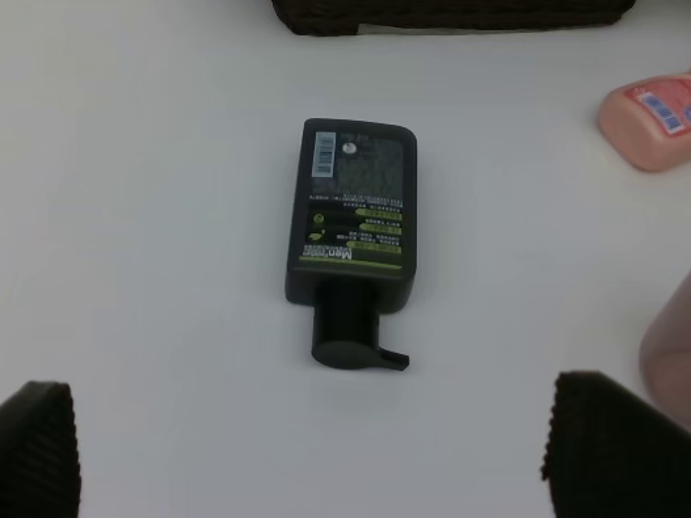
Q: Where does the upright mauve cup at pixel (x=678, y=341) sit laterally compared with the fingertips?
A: Roughly 6.7 inches right.
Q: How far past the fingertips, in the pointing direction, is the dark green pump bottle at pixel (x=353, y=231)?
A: I'd say 10.2 inches.
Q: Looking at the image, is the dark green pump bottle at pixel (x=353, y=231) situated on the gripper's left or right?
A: Should be right.
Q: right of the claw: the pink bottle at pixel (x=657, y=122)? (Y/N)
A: Y.
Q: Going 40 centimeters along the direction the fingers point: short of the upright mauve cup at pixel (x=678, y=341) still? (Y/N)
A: N.
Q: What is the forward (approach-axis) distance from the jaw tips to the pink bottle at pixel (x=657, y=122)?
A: Something like 12.8 inches.
